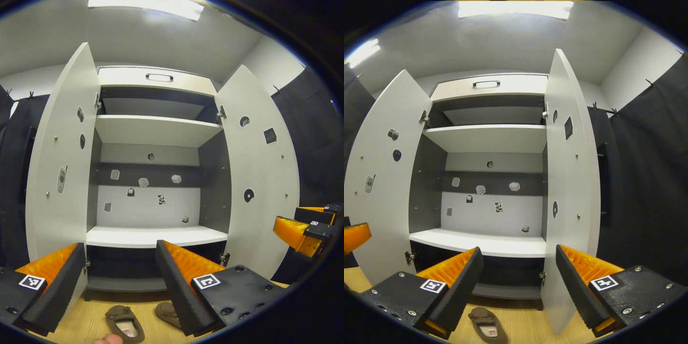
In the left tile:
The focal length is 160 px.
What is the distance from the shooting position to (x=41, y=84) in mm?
897

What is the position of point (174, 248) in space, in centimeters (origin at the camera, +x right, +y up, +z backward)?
(0.8, -8.5, -13.6)

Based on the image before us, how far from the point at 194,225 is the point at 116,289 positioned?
52.4 cm

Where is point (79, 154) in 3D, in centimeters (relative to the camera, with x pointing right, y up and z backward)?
(-22.3, 5.1, -32.2)

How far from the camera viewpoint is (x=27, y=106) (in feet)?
2.53

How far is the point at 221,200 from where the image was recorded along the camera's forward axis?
1.975ft

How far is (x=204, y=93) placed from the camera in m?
0.61

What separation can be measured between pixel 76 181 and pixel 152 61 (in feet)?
7.37

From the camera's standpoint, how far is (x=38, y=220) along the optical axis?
14.1cm

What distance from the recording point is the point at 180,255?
0.12 metres

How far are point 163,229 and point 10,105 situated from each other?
161.2 centimetres

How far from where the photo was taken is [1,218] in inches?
18.51

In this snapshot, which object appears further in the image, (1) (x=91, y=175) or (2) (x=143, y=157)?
(2) (x=143, y=157)

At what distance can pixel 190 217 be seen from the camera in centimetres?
77.9

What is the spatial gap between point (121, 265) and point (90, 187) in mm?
467

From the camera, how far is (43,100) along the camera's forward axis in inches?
33.78

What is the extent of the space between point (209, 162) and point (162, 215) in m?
0.37

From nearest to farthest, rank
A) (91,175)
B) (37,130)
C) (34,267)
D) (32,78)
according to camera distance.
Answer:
(34,267) → (37,130) → (91,175) → (32,78)

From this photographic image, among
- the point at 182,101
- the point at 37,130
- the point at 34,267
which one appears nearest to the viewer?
the point at 34,267

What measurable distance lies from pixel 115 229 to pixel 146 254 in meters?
0.26

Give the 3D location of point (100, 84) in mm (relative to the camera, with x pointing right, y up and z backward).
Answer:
(-264, 432, -499)

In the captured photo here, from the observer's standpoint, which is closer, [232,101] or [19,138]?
[232,101]

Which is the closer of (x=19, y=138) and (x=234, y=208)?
(x=234, y=208)
